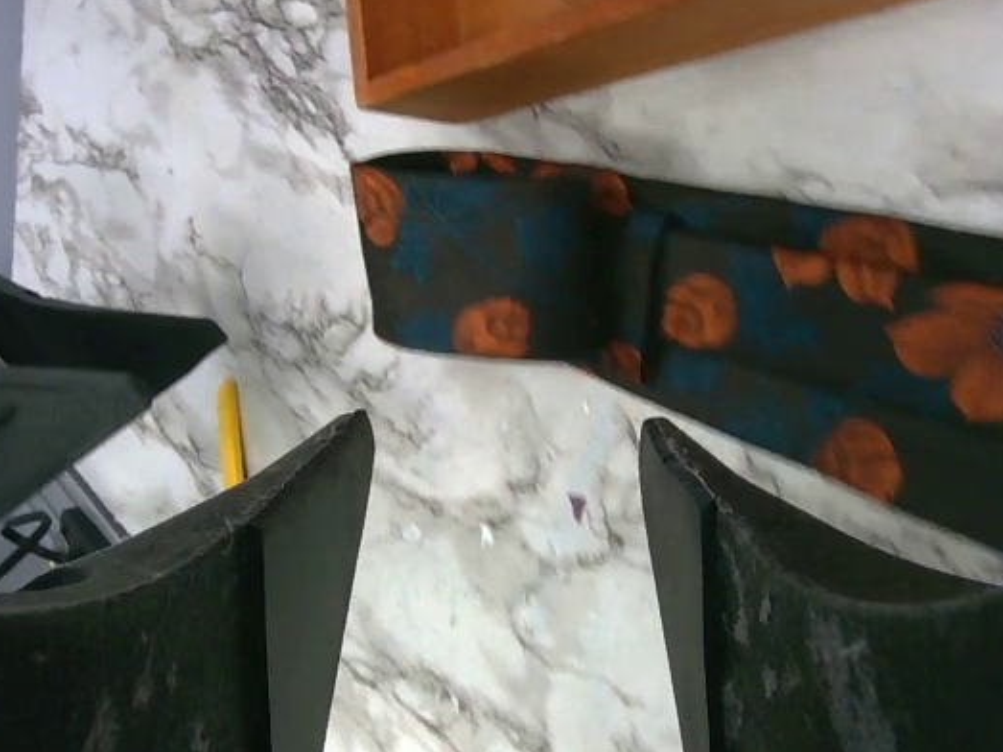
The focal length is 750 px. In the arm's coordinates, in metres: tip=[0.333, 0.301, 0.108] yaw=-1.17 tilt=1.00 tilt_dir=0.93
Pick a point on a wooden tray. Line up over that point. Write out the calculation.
Wooden tray: pixel (484, 12)
Going straight down, the gripper lands at: (694, 388)
Error right in the picture ≈ -0.076 m
Error up in the picture ≈ 0.122 m
Picture right, in the arm's axes = (cos(yaw), sin(yaw)) = (cos(-1.17), sin(-1.17)) = (0.390, -0.921)
Picture up, in the arm's axes = (-sin(yaw), cos(yaw)) = (0.921, 0.390)
Move = error right × picture right + error up × picture up = -0.076 × (0.390, -0.921) + 0.122 × (0.921, 0.390) = (0.083, 0.118) m
New position = tip + move = (0.333, 0.301) + (0.083, 0.118) = (0.416, 0.419) m
Length of the move = √(0.083² + 0.118²) = 0.144 m
Lined up to begin with (within 0.02 m)? 0.144 ≥ 0.02, so no
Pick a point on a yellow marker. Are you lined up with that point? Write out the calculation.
Yellow marker: pixel (229, 396)
Going straight down, the gripper lands at: (694, 388)
Error right in the picture ≈ -0.258 m
Error up in the picture ≈ -0.021 m
Picture right, in the arm's axes = (cos(yaw), sin(yaw)) = (cos(-1.17), sin(-1.17)) = (0.390, -0.921)
Picture up, in the arm's axes = (-sin(yaw), cos(yaw)) = (0.921, 0.390)
Move = error right × picture right + error up × picture up = -0.258 × (0.390, -0.921) + (-0.021) × (0.921, 0.390) = (-0.120, 0.229) m
New position = tip + move = (0.333, 0.301) + (-0.120, 0.229) = (0.213, 0.530) m
Length of the move = √((-0.120)² + 0.229²) = 0.259 m
Lined up (within 0.02 m)? 0.259 ≥ 0.02, so no
